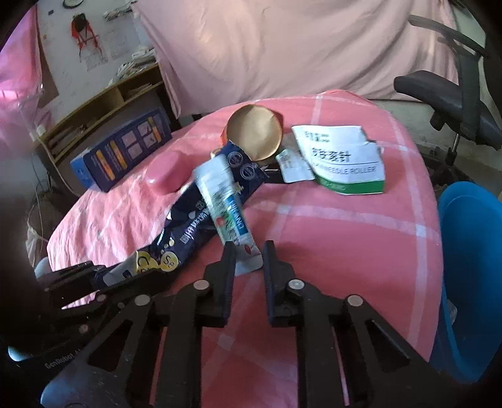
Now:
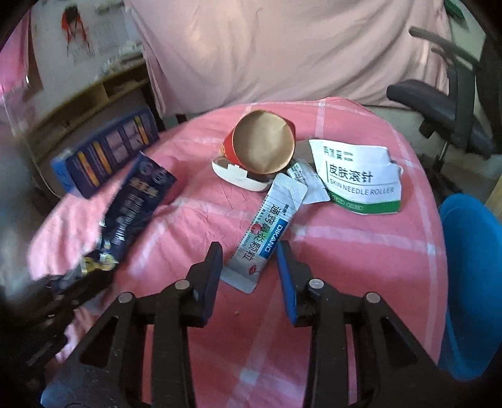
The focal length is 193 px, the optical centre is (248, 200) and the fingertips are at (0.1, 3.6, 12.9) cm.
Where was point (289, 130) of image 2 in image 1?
[277, 120]
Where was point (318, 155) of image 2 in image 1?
[301, 140]
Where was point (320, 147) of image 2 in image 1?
[301, 132]
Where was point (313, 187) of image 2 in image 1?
[298, 169]
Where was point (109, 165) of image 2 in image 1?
[124, 161]
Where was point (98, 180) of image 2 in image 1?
[114, 174]
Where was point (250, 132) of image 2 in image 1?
[241, 125]
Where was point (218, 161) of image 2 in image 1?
[217, 152]
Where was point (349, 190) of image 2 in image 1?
[330, 171]
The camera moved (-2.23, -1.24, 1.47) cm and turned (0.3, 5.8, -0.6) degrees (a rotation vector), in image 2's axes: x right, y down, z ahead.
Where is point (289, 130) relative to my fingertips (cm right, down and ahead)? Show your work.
In image 1: (277, 120)
Lens distortion: small
Corrected for the turn = (277, 120) rotated by (-0.3, -5.8, 0.6) degrees = (258, 122)
Shift in x = 258 - 289 = -31 px
Pixels from centre = 258 - 248 = 10 px
Depth = (focal length * move right - pixels from centre * move ahead) / shift = (193 * (-2.23) - 10 * 1.47) / (-31) = (-430.39 - 14.7) / (-31) = -445.09 / (-31) = 14.4 cm
Right of the camera ≈ 3.3 cm
Down from the camera ≈ -5.6 cm
From the fingertips = (right, down, depth) - fingertips = (3.3, -5.6, 14.4) - (0.1, 3.6, 12.9) = (3.2, -9.2, 1.5) cm
Between the fingers? no
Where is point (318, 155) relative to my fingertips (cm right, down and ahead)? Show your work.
In image 1: (301, 140)
Lens distortion: small
Corrected for the turn = (301, 140) rotated by (-0.3, -5.8, 0.6) degrees = (281, 143)
Shift in x = 281 - 318 = -37 px
Pixels from centre = 281 - 248 = 33 px
Depth = (focal length * move right - pixels from centre * move ahead) / shift = (193 * (-2.23) - 33 * 1.47) / (-37) = (-430.39 - 48.51) / (-37) = -478.9 / (-37) = 12.9 cm
Right of the camera ≈ 5.0 cm
Down from the camera ≈ -3.2 cm
From the fingertips = (right, down, depth) - fingertips = (5.0, -3.2, 12.9) - (0.1, 3.6, 12.9) = (4.9, -6.8, 0.0) cm
Between the fingers? no
